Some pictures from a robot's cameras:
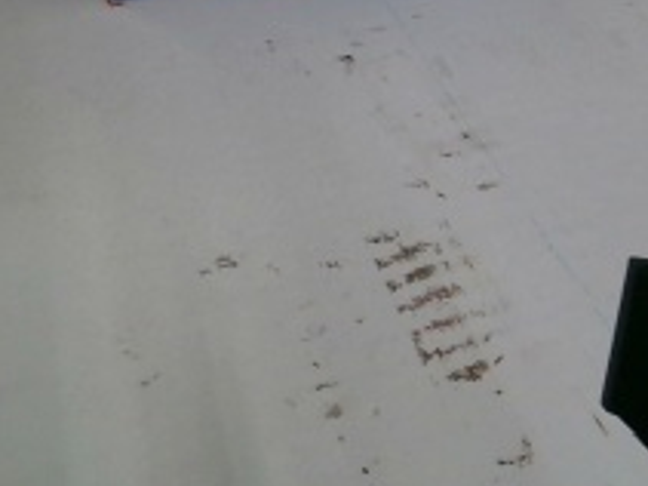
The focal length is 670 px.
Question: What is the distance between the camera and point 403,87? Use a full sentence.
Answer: Point 403,87 sits 13.7 in from the camera.

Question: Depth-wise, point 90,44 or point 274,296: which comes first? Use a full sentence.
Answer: Of point 90,44 and point 274,296, the one in front from the camera's view is point 274,296.

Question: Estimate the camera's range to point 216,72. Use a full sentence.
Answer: From the viewpoint of this photo, point 216,72 is 13.4 in away.

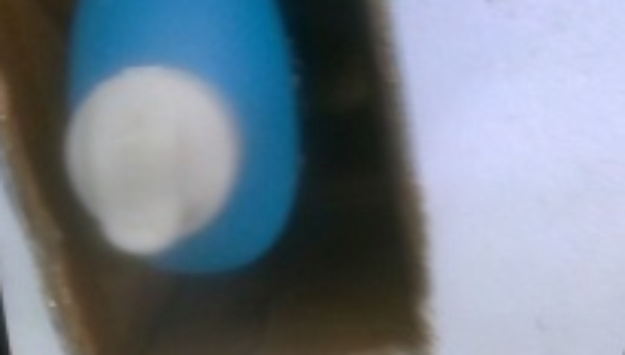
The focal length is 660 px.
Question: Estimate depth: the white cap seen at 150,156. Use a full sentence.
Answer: Along the camera's viewing axis, the white cap seen at 150,156 is 4.6 in out.

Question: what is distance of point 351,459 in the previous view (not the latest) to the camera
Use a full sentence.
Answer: The camera sees point 351,459 in the previous view (not the latest) at a depth of 9.2 in.

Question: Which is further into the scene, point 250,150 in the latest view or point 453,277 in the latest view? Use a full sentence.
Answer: Comparing how far point 250,150 in the latest view and point 453,277 in the latest view are from the camera, the farther is point 453,277 in the latest view.

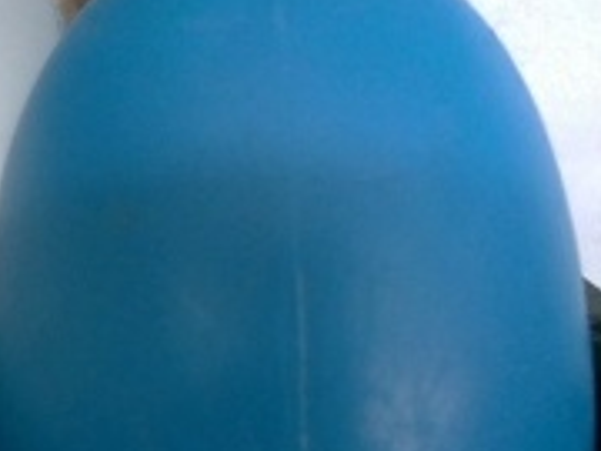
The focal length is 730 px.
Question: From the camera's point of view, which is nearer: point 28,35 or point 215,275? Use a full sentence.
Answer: Of point 28,35 and point 215,275, the camera is closer to point 215,275.

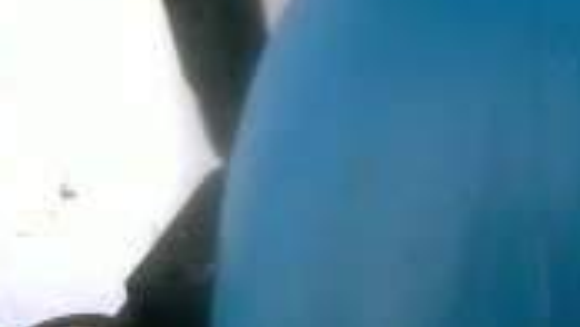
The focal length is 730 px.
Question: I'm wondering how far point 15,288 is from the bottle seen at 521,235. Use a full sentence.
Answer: The distance separating the bottle seen at 521,235 and point 15,288 is roughly 13.0 in.

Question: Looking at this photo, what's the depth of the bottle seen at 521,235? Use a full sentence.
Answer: The camera is separated from the bottle seen at 521,235 by 2.5 in.

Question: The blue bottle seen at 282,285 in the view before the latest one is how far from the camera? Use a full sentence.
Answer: In camera coordinates, the blue bottle seen at 282,285 in the view before the latest one has a depth of 2.6 in.

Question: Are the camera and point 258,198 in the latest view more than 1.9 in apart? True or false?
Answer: true

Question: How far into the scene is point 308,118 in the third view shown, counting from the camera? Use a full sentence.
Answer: Along the camera's viewing axis, point 308,118 in the third view shown is 2.8 in out.

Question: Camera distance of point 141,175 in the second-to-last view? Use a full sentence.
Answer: Seen from the camera, point 141,175 in the second-to-last view lies at a depth of 2.7 in.

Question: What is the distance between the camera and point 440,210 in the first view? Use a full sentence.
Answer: The depth of point 440,210 in the first view is 12.0 in.

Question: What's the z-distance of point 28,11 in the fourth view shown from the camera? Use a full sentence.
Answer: The depth at point 28,11 in the fourth view shown is 11.9 in.

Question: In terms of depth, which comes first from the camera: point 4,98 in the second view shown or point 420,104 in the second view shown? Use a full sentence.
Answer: Comparing point 4,98 in the second view shown with point 420,104 in the second view shown, the nearer to the camera is point 4,98 in the second view shown.

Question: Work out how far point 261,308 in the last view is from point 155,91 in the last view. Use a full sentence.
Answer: The straight-line distance between point 261,308 in the last view and point 155,91 in the last view is 9.4 in.

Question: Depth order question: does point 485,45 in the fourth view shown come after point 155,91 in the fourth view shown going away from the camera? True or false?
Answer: false

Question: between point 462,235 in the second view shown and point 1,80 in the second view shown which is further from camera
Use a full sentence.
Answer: Between point 462,235 in the second view shown and point 1,80 in the second view shown, the greater distance from the camera belongs to point 462,235 in the second view shown.

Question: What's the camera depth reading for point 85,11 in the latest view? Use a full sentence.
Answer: The camera sees point 85,11 in the latest view at a depth of 11.7 in.

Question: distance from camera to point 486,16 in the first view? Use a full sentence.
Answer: The z-distance from the camera to point 486,16 in the first view is 15.5 in.

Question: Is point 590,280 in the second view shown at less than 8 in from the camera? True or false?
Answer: false

